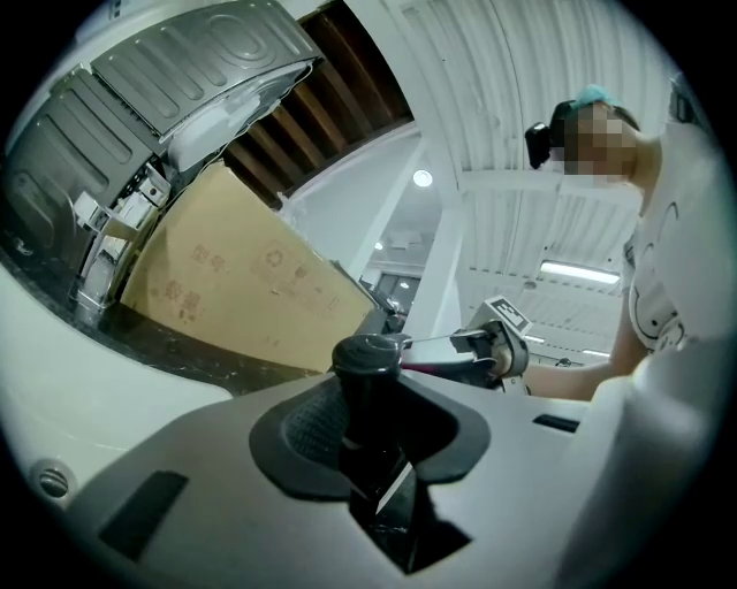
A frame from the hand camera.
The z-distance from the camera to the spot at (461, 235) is one hundred sixty-one centimetres.
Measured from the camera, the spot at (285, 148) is one hundred thirty-five centimetres away.
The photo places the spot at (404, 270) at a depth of three hundred eighty-five centimetres.
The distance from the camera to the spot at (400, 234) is three hundred twenty-one centimetres.
